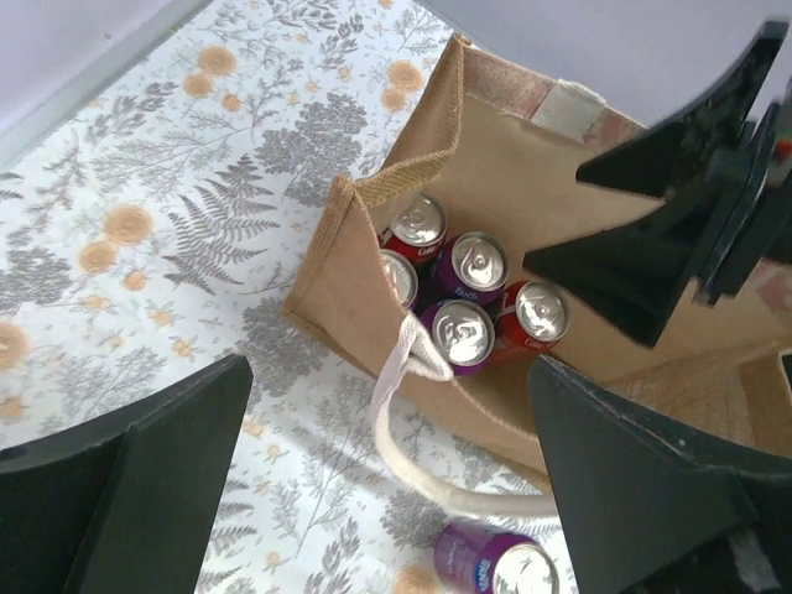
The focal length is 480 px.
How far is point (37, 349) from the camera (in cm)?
40.2
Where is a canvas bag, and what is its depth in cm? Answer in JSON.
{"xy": [496, 139], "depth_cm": 33.4}
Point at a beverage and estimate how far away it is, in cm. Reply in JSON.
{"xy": [460, 327], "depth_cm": 38.8}
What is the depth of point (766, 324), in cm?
35.9
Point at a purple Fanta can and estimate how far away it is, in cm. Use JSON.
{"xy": [479, 559], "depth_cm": 35.6}
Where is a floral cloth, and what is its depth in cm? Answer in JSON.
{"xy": [157, 223], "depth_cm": 46.0}
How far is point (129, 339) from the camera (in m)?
0.424
